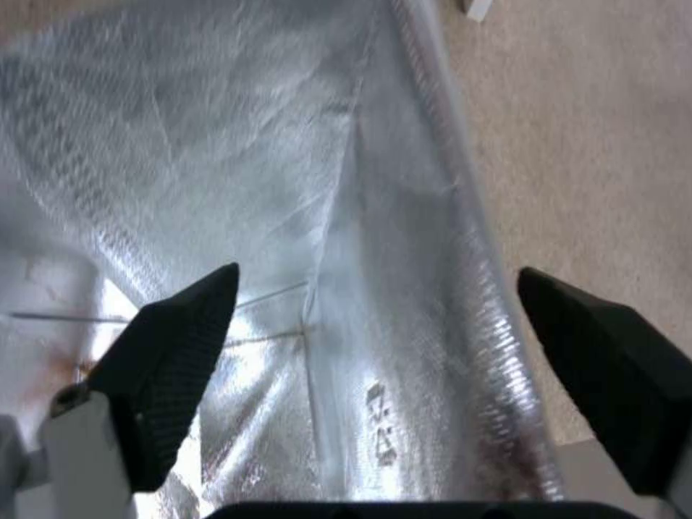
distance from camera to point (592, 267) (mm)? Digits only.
437
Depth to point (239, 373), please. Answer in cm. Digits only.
32.4
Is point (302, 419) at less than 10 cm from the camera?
Nope.
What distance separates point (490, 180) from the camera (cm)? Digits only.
46.1
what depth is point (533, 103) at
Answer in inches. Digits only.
20.9
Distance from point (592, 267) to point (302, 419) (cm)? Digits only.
38.5
